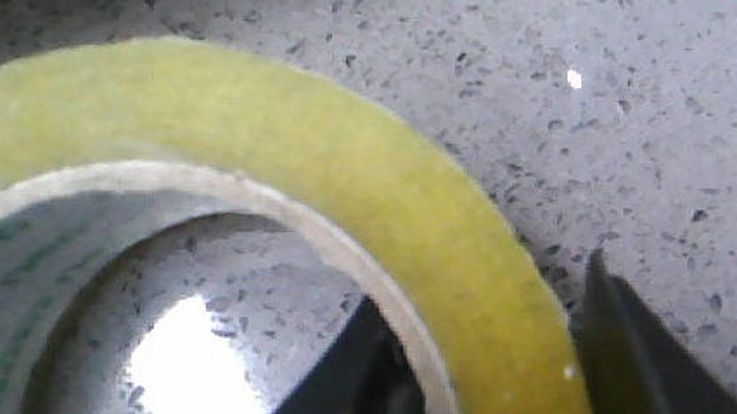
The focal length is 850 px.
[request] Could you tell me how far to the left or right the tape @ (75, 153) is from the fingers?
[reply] 5.0 cm to the left
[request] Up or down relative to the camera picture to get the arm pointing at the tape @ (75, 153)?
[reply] Up
